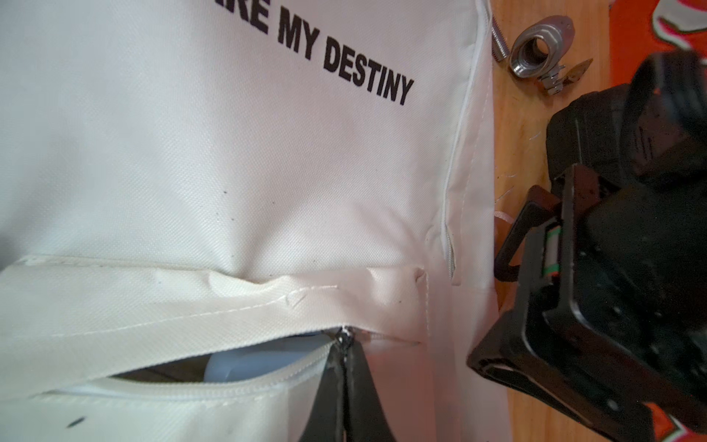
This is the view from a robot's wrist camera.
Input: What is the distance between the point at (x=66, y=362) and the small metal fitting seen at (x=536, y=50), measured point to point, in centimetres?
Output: About 40.2 centimetres.
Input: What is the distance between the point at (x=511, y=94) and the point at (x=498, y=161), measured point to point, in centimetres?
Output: About 8.0 centimetres.
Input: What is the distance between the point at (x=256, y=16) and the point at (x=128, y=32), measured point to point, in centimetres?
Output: About 4.6 centimetres.
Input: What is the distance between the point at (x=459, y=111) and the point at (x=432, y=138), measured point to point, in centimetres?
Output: About 3.1 centimetres.
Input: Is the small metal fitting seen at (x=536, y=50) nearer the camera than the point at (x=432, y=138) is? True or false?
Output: False
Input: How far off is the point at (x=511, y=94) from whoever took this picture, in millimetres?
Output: Depth: 273 millimetres.
